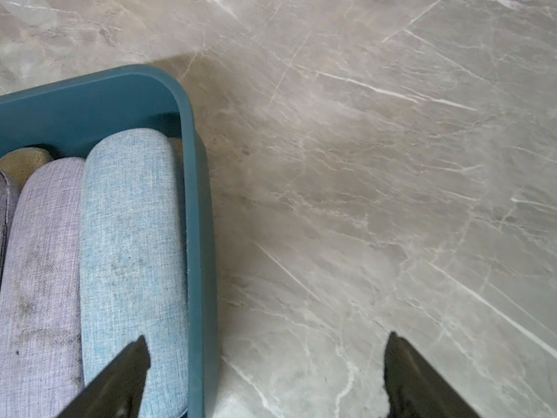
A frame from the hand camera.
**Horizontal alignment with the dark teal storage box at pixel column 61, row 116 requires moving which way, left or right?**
left

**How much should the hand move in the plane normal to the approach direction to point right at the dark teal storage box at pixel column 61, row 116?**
160 mm left, 26 mm up

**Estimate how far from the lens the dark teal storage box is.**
241 mm

